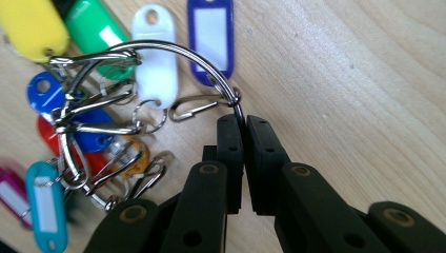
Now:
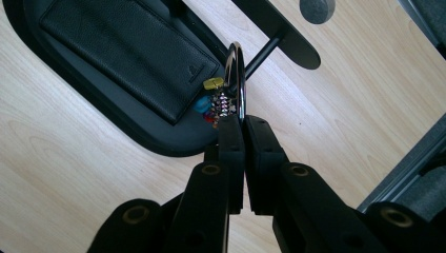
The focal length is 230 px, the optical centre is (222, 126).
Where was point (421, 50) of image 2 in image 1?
out of view
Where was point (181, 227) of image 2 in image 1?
on the gripper
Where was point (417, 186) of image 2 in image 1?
out of view
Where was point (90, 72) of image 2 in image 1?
out of view
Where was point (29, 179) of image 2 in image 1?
out of view
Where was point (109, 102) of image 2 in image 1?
out of view
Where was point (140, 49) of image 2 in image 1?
out of view
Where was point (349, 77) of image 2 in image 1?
out of view
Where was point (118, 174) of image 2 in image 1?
out of view
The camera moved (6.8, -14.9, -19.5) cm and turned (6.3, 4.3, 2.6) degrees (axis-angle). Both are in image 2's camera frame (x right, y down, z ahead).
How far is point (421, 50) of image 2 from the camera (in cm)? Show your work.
In image 1: out of view, so can't triangulate
Estimated depth: about 32.2 cm
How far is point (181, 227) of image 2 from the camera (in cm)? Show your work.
In image 1: it moves with the camera, so can't triangulate
Estimated depth: about 5.1 cm
